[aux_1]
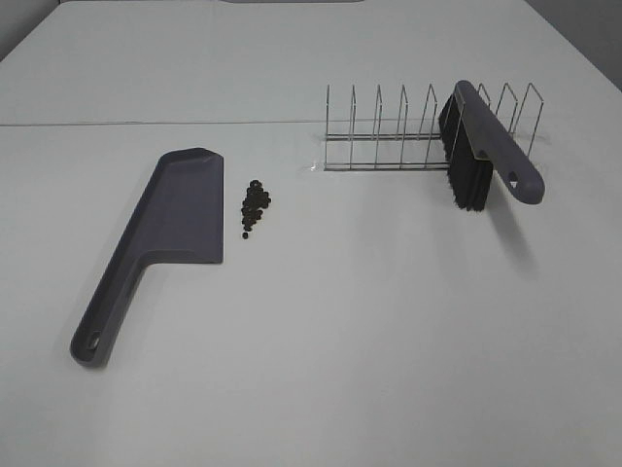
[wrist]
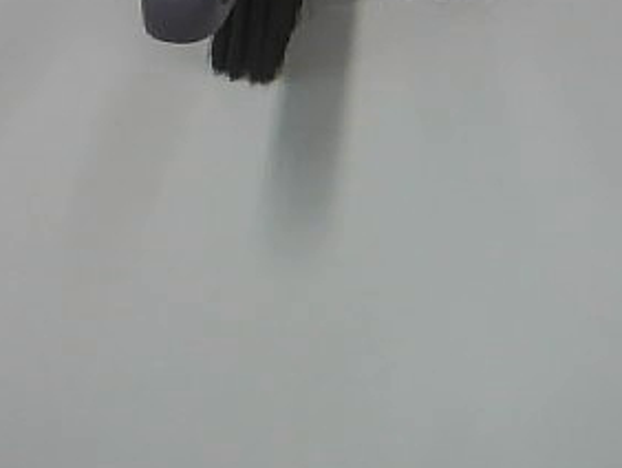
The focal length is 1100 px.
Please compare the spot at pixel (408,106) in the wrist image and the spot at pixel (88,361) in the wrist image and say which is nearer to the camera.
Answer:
spot at pixel (88,361) in the wrist image
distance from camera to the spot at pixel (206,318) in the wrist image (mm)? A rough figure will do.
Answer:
439
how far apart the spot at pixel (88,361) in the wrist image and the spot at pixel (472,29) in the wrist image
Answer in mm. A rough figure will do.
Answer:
272
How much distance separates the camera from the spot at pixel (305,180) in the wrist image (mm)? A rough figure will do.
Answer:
495
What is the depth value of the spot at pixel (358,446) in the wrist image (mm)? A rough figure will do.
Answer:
397
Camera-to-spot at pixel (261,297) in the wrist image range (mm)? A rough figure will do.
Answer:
447
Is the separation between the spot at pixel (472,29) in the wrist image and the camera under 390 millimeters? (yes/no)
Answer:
no
